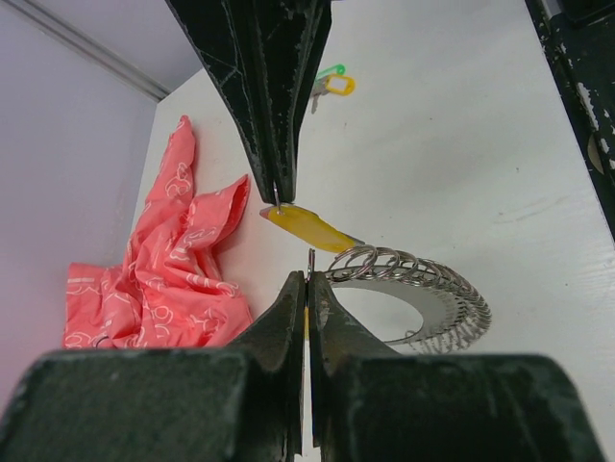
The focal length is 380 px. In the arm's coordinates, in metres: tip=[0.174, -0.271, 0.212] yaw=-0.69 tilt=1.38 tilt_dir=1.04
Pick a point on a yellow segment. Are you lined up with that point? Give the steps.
Yellow segment: at (293, 218)
Spot straight below the gripper: (473, 339)
Offset right in the picture ≈ 0.001 m
Offset up in the picture ≈ 0.023 m
Picture right, in the arm's axes = (cos(yaw), sin(yaw)) = (cos(-0.69), sin(-0.69)) = (0.771, -0.637)
Picture up, in the arm's axes = (-sin(yaw), cos(yaw)) = (0.637, 0.771)
Move = offset right × picture right + offset up × picture up = 0.001 × (0.771, -0.637) + 0.023 × (0.637, 0.771) = (0.015, 0.017) m
New position = tip + move = (0.174, -0.271) + (0.015, 0.017) = (0.189, -0.254) m
Length of the move = √(0.015² + 0.017²) = 0.023 m
Lined up (within 0.02 m)? 0.023 ≥ 0.02, so no
